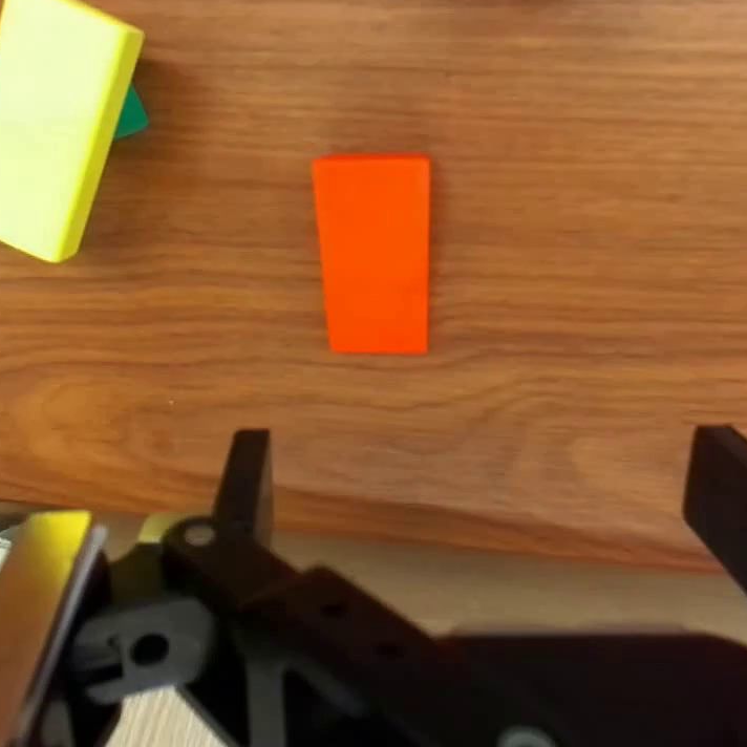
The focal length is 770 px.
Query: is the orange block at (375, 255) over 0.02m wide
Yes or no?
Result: yes
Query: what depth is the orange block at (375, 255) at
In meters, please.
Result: around 0.213m
